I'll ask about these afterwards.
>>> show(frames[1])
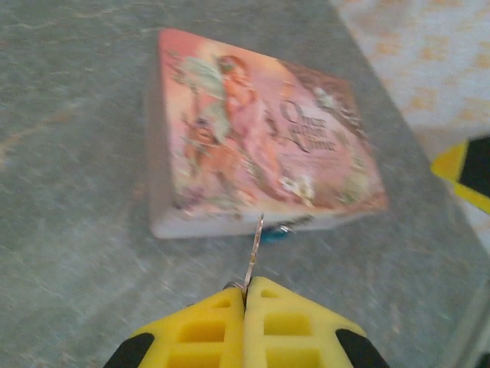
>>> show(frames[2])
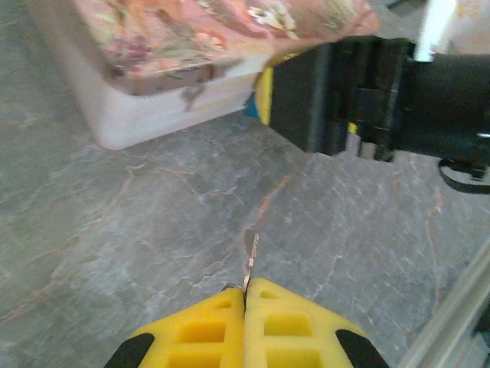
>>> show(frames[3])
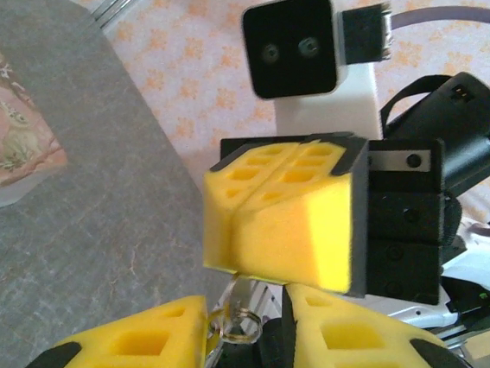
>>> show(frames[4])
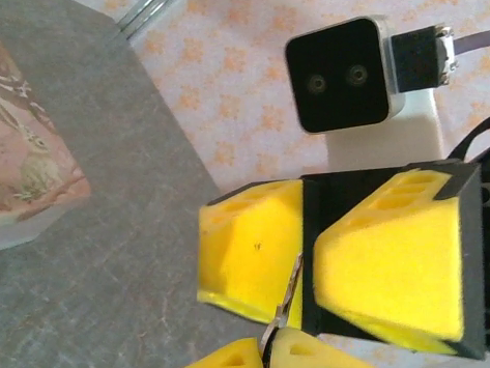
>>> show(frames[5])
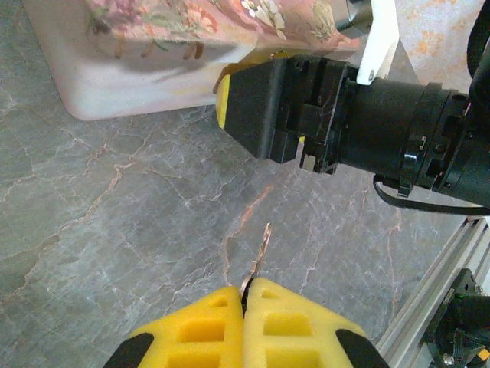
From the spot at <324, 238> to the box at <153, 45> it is 0.237 m.
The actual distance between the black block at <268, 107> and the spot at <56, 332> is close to 0.166 m.
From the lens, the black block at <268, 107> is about 0.175 m away.
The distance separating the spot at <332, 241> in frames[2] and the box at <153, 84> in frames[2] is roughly 0.204 m.
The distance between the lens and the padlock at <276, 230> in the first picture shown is 0.297 m.
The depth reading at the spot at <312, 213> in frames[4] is 0.167 m.
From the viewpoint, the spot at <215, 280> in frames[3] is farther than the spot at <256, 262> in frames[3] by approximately 0.559 m.
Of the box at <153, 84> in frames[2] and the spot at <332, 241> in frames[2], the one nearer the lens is the box at <153, 84> in frames[2].
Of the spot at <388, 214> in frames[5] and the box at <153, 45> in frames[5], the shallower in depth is the box at <153, 45> in frames[5].
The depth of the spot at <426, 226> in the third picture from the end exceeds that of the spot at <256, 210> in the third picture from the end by 0.050 m.
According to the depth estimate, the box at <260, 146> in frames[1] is 0.271 m from the camera.
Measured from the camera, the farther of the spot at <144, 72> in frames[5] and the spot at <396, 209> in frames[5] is the spot at <396, 209> in frames[5].
